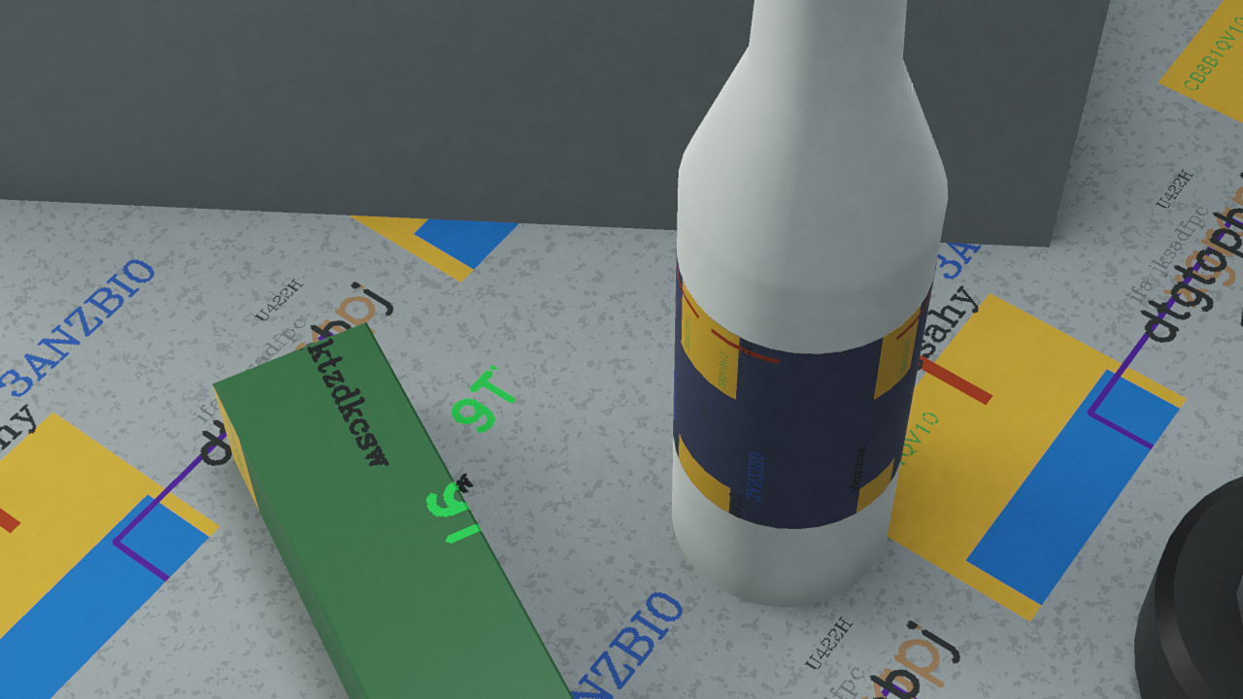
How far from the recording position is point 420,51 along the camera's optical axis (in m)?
0.582

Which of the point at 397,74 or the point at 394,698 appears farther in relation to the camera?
the point at 397,74

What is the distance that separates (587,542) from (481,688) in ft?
0.256

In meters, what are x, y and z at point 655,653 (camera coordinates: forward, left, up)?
(0.553, -0.009, -0.080)

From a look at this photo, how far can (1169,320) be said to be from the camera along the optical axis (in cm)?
61.6

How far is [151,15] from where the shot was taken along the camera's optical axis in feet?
1.896

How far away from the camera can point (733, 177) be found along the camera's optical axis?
44.4 cm

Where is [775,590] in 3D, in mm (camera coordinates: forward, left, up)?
(554, -41, -64)

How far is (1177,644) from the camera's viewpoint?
515 mm

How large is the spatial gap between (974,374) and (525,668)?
0.568ft

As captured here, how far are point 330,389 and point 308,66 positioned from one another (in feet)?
0.317

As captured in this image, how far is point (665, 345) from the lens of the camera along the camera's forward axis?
2.009 feet

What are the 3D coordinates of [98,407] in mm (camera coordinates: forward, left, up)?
(601, 150, -17)

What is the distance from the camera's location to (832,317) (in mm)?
458

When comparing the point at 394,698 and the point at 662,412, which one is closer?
the point at 394,698

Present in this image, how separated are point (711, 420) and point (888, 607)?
9.0 centimetres

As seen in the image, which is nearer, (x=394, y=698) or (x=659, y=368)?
(x=394, y=698)

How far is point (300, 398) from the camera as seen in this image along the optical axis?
55.6 cm

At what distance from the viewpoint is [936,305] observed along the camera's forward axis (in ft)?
2.034

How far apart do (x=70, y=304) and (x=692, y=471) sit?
0.683 feet

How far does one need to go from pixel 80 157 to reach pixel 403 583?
191 mm
